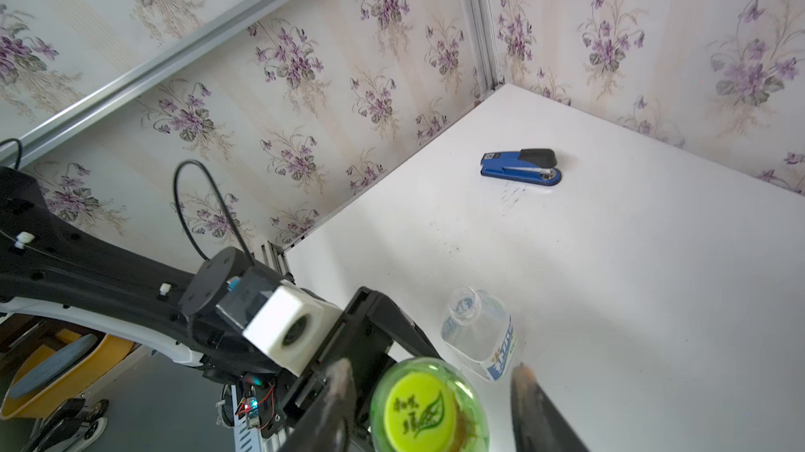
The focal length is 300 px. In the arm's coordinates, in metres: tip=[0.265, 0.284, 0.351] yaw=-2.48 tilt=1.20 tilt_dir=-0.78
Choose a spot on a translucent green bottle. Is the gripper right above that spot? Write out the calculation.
Translucent green bottle: pixel (428, 414)
Going straight down, the gripper lands at: (454, 404)
Offset right in the picture ≈ -0.010 m
Offset up in the picture ≈ -0.003 m
Picture right, in the arm's axes = (cos(yaw), sin(yaw)) = (cos(-2.48), sin(-2.48)) = (-0.789, -0.614)
Picture up, in the arm's axes = (-sin(yaw), cos(yaw)) = (0.614, -0.789)
Move = offset right * picture right + offset up * picture up = -0.010 * (-0.789, -0.614) + (-0.003) * (0.614, -0.789) = (0.006, 0.009) m
New position = tip + move = (0.265, 0.284) + (0.006, 0.009) = (0.271, 0.293) m
Length of the move = sqrt(0.006^2 + 0.009^2) = 0.011 m
Lined up (within 0.02 m)? 0.011 < 0.02, so yes
